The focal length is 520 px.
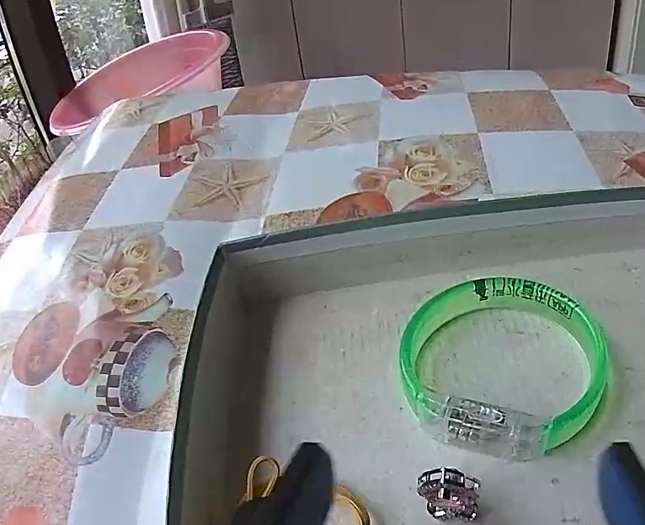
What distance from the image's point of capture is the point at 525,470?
152 mm

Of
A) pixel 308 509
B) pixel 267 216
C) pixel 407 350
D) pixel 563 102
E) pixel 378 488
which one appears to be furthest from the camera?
pixel 563 102

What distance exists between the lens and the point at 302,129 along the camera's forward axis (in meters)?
0.37

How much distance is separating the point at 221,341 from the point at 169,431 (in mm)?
44

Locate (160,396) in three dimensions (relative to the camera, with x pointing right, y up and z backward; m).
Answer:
(-0.073, -0.055, -0.215)

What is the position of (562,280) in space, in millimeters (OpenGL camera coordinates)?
(104, -7, -211)

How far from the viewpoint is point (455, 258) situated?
8.83 inches

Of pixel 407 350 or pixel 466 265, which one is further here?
pixel 466 265

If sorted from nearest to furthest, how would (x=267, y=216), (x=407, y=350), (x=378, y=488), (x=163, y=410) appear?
(x=378, y=488), (x=407, y=350), (x=163, y=410), (x=267, y=216)

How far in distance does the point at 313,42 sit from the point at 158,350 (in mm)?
1312

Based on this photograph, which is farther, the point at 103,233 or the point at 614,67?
the point at 614,67

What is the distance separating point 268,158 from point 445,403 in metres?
0.23

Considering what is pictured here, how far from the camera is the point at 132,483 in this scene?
7.28 inches

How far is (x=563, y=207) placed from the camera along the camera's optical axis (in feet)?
0.68

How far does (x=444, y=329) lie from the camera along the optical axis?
204 mm

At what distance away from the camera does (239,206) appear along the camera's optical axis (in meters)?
0.31

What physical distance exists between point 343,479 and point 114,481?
96 millimetres

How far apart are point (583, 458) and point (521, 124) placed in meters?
0.24

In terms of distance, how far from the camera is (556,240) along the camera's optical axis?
216mm

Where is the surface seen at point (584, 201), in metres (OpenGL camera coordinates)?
(0.113, 0.029, -0.206)

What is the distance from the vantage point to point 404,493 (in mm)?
158

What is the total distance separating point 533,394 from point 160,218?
0.768 feet

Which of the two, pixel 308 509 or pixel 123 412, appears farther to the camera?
pixel 123 412
